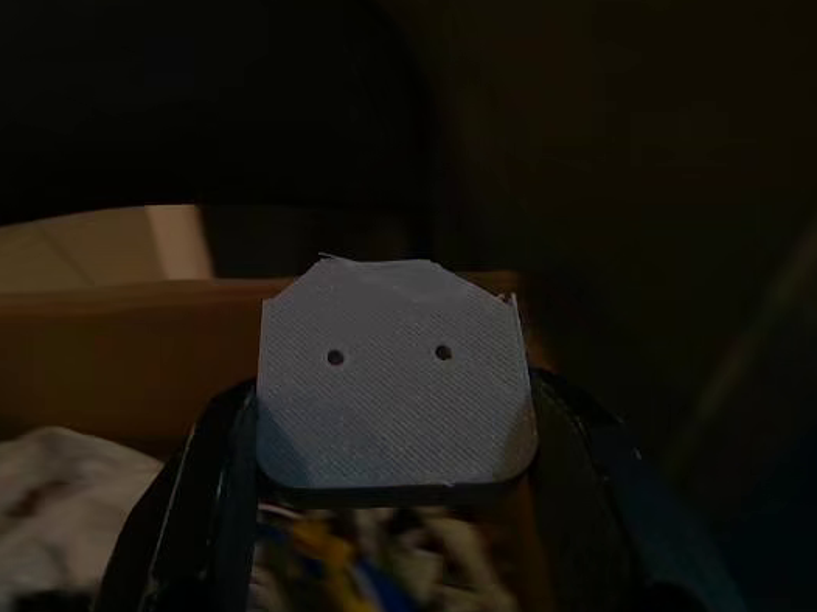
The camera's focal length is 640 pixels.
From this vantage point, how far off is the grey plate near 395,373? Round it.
11 cm
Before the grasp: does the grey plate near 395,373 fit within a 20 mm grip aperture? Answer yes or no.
no
